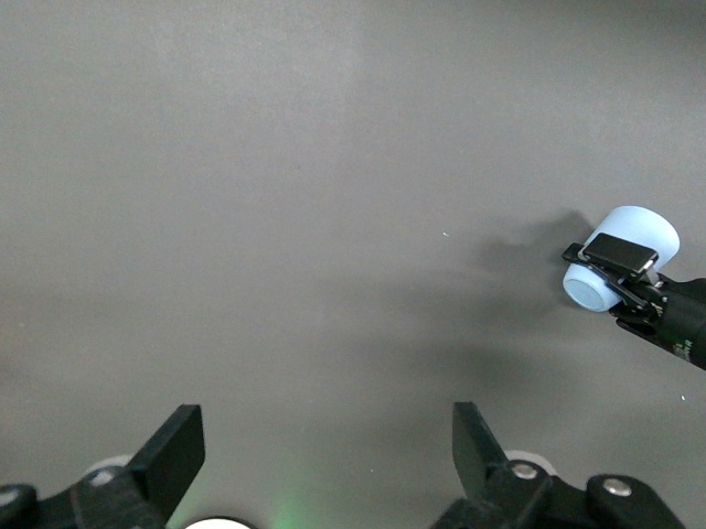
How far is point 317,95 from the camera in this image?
48.3 cm

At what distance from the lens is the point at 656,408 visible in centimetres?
58.9

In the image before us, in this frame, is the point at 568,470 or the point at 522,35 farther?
the point at 568,470

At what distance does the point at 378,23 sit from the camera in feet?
1.528

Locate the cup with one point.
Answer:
[640,228]

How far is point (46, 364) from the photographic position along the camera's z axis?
22.05 inches

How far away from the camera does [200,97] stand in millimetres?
482

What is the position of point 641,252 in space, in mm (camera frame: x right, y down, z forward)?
(272, -16, 405)

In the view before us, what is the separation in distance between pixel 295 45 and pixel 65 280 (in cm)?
40.1

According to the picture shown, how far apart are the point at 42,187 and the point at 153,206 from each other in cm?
13.2

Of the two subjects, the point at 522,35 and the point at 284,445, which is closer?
the point at 522,35

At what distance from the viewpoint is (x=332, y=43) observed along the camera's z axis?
0.470 m

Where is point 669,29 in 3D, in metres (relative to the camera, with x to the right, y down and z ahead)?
(0.348, -0.267, 0.473)

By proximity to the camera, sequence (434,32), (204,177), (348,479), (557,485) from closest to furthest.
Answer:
(557,485) → (434,32) → (204,177) → (348,479)

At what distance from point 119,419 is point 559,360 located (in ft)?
1.980

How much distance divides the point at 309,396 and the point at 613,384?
1.363 feet

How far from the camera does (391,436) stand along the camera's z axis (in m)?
0.594

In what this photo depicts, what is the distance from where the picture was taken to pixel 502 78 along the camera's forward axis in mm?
482
